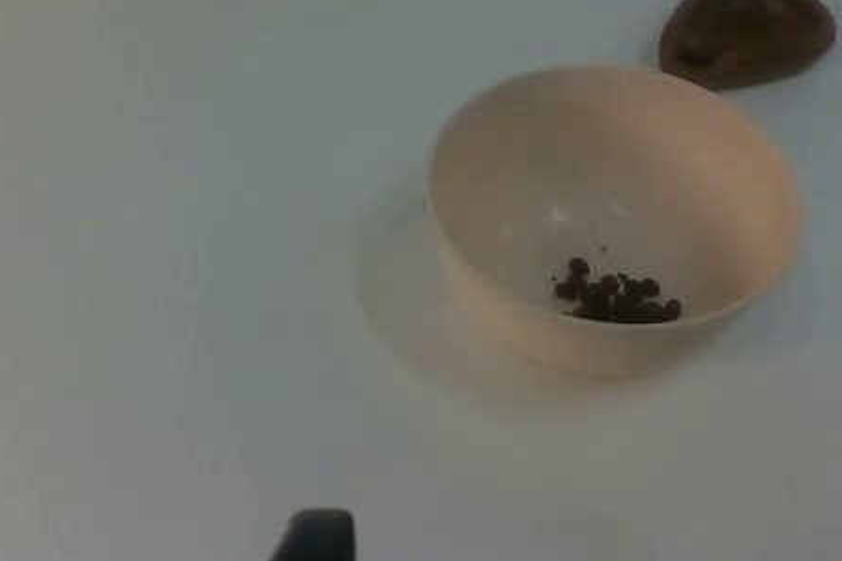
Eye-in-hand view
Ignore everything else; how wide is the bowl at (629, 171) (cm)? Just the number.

14.0

